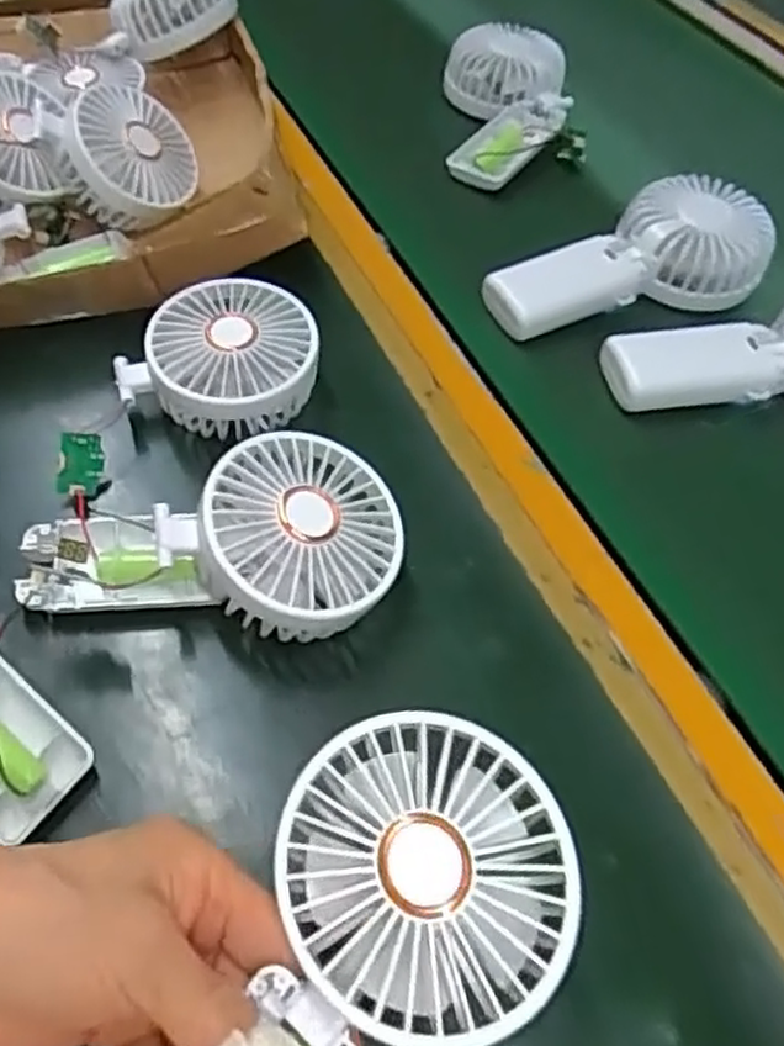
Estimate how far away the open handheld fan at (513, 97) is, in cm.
63.1
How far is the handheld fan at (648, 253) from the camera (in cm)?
50.9
